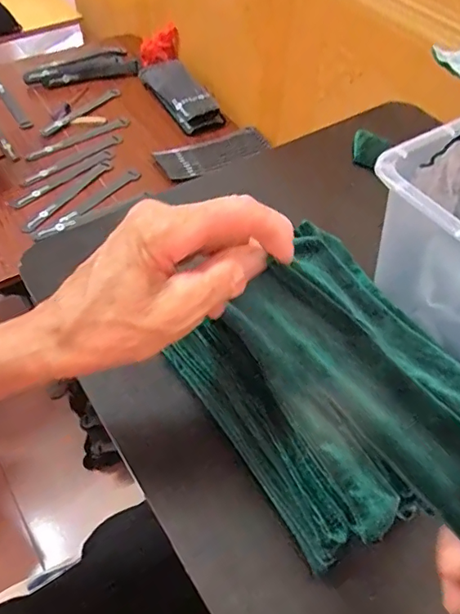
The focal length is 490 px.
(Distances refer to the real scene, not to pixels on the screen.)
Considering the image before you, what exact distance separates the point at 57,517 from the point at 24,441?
0.18 meters

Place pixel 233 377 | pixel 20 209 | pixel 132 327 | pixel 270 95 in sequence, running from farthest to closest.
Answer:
1. pixel 270 95
2. pixel 20 209
3. pixel 233 377
4. pixel 132 327

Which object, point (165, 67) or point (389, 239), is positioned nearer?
point (389, 239)

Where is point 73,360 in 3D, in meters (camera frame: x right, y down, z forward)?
(-0.072, 0.025, 0.227)

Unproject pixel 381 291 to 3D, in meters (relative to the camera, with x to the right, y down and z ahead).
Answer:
(0.115, -0.012, 0.374)

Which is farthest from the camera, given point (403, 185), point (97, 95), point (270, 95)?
point (97, 95)

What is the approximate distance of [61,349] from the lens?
0.23 meters

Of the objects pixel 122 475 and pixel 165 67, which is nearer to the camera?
pixel 165 67

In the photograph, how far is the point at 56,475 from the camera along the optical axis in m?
1.09

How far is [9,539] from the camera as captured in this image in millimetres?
1024

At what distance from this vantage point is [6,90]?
100.0 centimetres

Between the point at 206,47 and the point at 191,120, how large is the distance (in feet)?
0.90

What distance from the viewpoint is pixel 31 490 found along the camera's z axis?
3.520 ft

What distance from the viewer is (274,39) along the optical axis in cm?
85.6

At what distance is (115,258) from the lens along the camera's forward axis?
0.22 meters

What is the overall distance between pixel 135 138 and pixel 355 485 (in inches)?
32.52

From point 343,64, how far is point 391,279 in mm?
474

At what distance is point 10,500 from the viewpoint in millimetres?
1052

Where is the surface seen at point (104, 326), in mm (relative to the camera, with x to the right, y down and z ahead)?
(-56, 9, 218)

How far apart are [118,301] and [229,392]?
0.14 m

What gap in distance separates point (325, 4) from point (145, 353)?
2.141ft

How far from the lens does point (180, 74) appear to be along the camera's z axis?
0.98 m

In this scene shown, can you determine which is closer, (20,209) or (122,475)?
(20,209)
